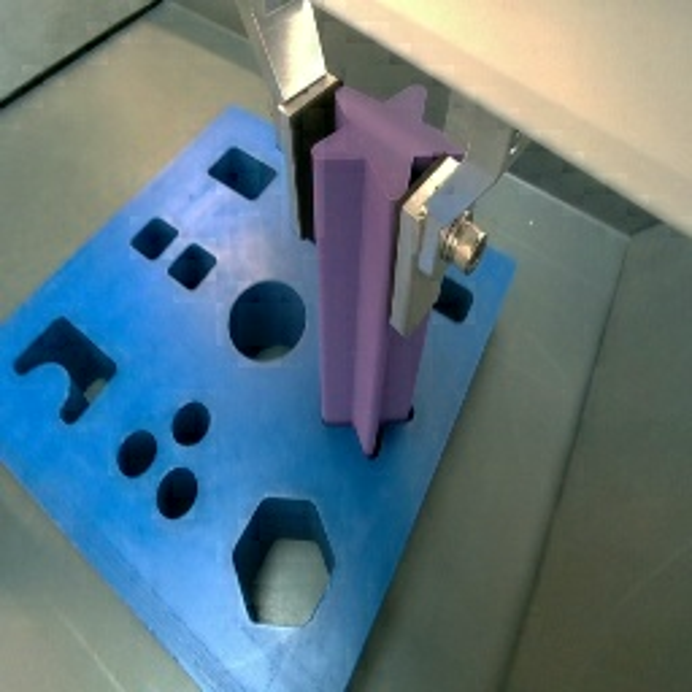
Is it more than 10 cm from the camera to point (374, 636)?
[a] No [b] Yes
b

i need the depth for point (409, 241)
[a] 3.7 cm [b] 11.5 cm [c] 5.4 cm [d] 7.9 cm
b

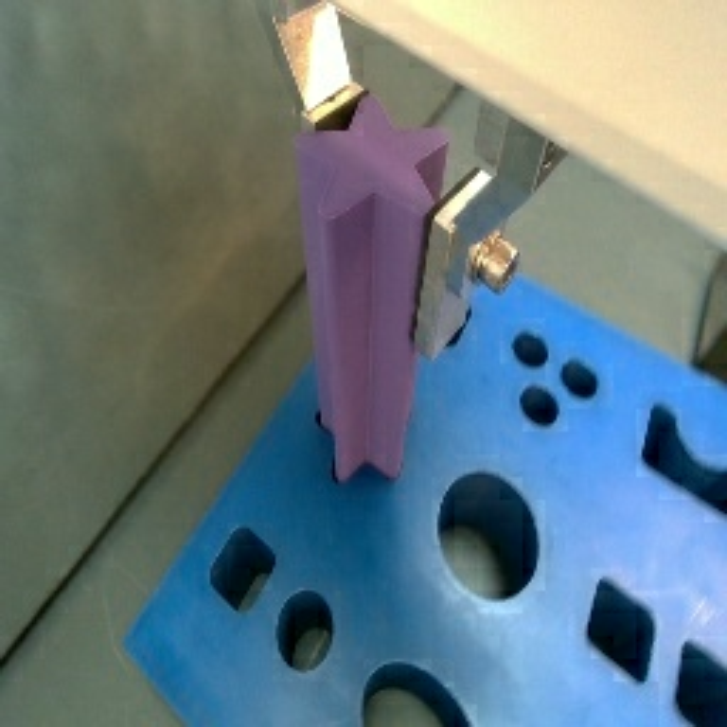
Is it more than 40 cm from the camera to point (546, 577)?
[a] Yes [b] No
b

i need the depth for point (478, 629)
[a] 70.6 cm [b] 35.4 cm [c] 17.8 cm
c

